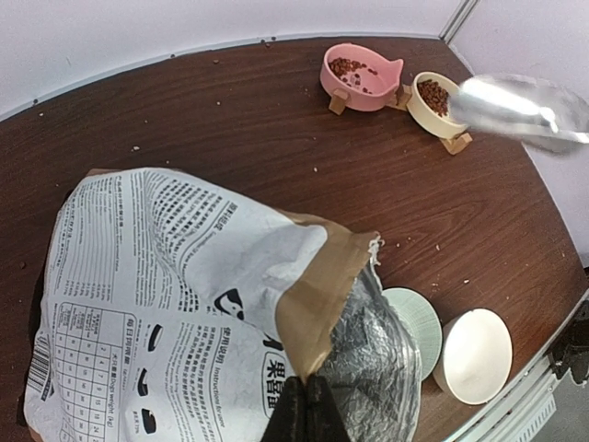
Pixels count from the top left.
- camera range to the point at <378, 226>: 16.0 inches
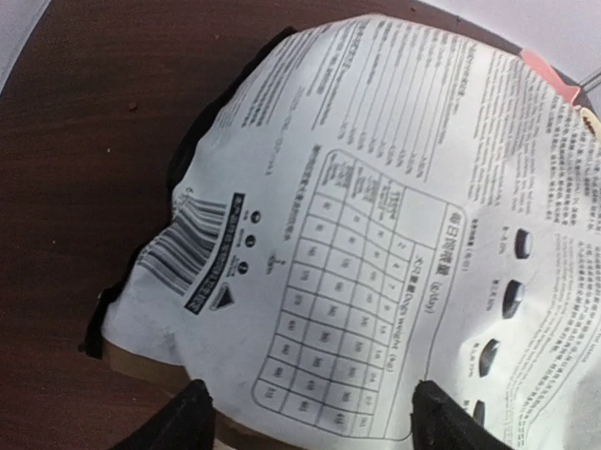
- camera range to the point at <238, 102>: 6.4 inches
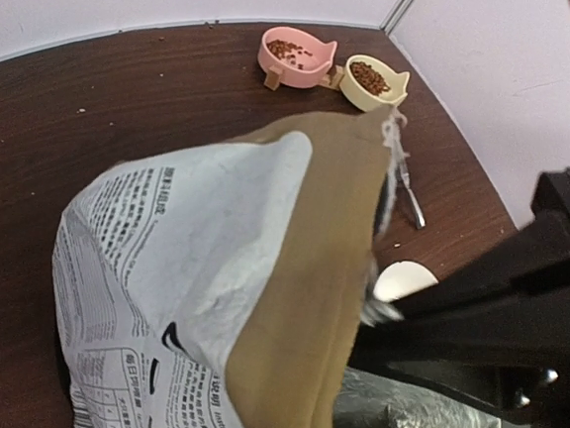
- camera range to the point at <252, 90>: 20.5 inches
